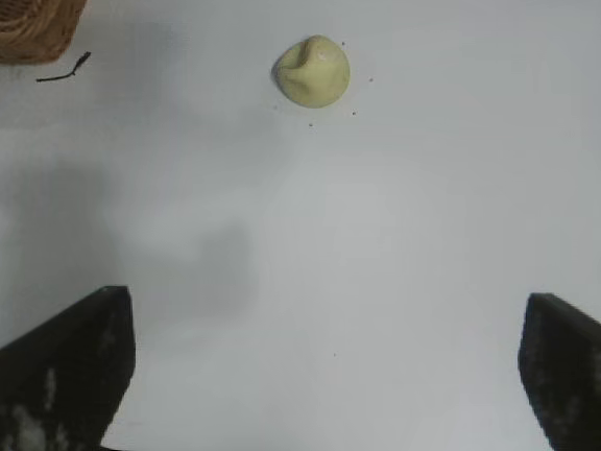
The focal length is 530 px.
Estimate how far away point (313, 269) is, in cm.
39.5
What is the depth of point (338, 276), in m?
0.394
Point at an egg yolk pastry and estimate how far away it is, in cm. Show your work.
Location: (313, 72)
Edge pixels: (284, 95), (344, 52)
Span in pixels = sqrt((344 - 284)**2 + (95 - 52)**2) = 74 px
Actual span ~ 6.1 cm
Distance from the camera = focal length * actual span / span in pixels = 530 * 6.1 / 74 = 43.7 cm
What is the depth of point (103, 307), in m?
0.105
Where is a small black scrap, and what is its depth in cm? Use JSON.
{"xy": [80, 62], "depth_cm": 45.2}
